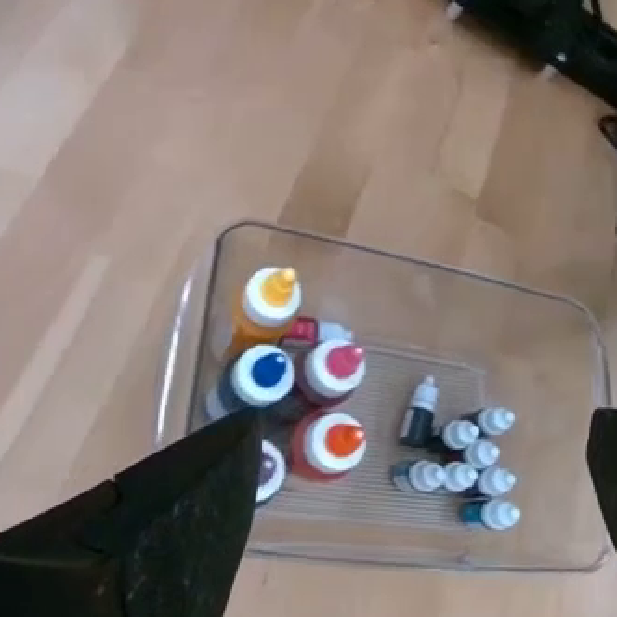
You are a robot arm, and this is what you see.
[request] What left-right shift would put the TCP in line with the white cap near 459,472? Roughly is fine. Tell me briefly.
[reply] Just about 5 cm to the right.
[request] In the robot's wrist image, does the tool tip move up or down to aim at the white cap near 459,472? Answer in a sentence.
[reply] Go down to aim at the white cap near 459,472.
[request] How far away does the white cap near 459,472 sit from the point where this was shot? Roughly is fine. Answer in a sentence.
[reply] I'd estimate 38 cm.
